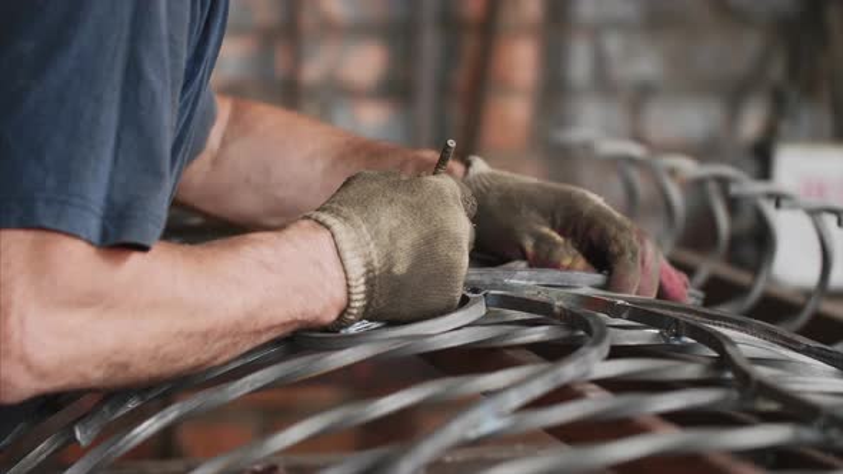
The glove cuff at (349, 260) has a depth from the camera of 1.10 m.
In camera coordinates, the brown work glove at (567, 232) has a depth of 1.28 m.
The spot at (243, 129) has a depth from the camera of 1.53 m.
From the lens, the spot at (70, 401) is about 1.14 m away.
Relative to the camera, the spot at (659, 349) sits at a depth of 1.07 m.
